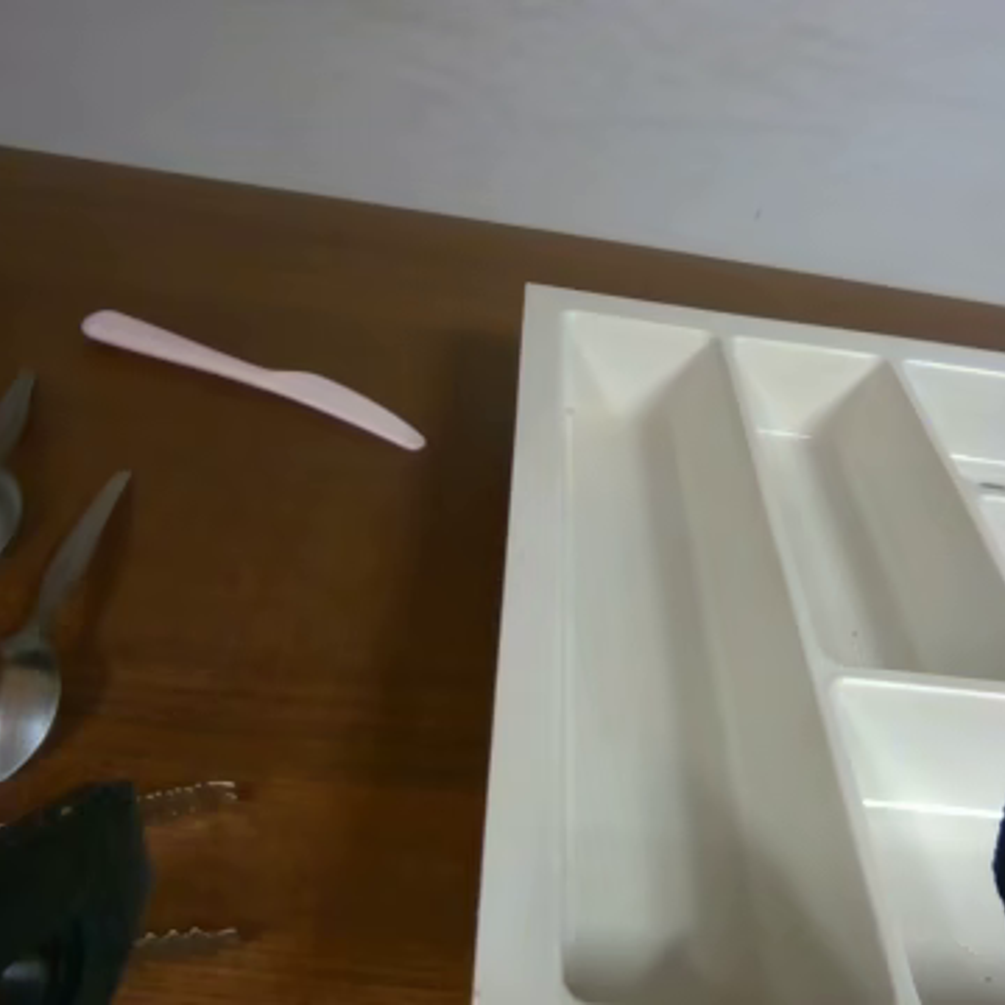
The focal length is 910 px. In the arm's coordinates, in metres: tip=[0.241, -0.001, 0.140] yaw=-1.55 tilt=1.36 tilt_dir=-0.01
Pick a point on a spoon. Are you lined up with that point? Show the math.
Spoon: pixel (6, 702)
Where the gripper would land if it went straight down: below the image
Error right in the image ≈ -0.140 m
Error up in the image ≈ 0.109 m
Image right, in the arm's axes = (cos(yaw), sin(yaw)) = (cos(-1.55), sin(-1.55)) = (0.021, -1.000)
Image up, in the arm's axes = (-sin(yaw), cos(yaw)) = (1.000, 0.021)
Move = error right × image right + error up × image up = -0.140 × (0.021, -1.000) + 0.109 × (1.000, 0.021) = (0.106, 0.142) m
New position = tip + move = (0.241, -0.001) + (0.106, 0.142) = (0.347, 0.141) m
Length of the move = √(0.106² + 0.142²) = 0.177 m
Lined up (within 0.02 m)? 0.177 ≥ 0.02, so no
